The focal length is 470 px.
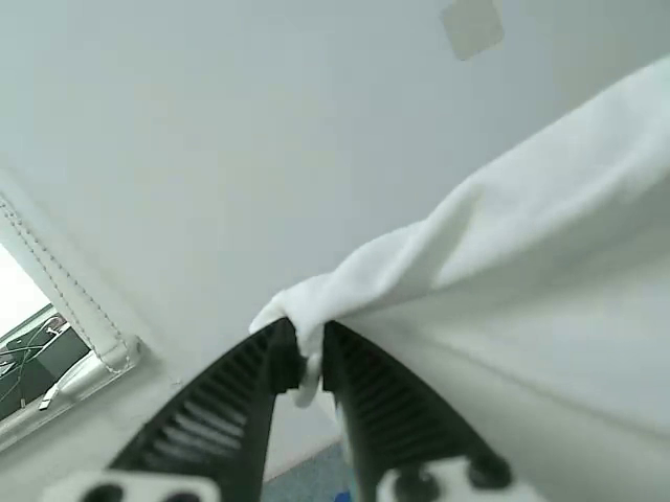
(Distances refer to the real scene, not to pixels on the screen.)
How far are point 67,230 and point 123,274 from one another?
73mm

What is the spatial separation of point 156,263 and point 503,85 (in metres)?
0.451

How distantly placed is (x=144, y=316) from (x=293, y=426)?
247 millimetres

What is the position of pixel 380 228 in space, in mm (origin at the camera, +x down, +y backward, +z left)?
(-29, -568, -58)

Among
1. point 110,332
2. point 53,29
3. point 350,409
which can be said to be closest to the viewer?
point 350,409

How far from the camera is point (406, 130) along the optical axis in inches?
21.67

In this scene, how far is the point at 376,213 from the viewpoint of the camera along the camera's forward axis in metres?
0.564

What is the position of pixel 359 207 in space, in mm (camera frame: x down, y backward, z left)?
(-53, -560, -32)

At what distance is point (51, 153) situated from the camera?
491mm

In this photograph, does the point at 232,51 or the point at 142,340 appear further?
the point at 142,340

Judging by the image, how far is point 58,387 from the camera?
59.2 centimetres

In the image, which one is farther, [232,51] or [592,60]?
[592,60]

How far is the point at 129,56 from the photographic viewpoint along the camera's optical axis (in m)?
0.484

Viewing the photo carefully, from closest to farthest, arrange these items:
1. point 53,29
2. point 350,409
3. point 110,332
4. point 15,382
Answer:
point 350,409, point 53,29, point 110,332, point 15,382

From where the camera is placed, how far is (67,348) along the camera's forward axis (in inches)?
27.06

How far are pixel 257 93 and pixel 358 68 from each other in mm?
116

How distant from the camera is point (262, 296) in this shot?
0.569 metres

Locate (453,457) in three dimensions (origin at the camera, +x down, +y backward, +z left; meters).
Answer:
(0.035, -0.081, -0.021)

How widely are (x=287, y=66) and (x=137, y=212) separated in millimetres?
229

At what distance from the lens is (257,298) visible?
0.570m

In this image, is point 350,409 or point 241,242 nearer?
point 350,409

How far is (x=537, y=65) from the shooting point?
0.553 meters

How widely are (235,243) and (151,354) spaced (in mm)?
170
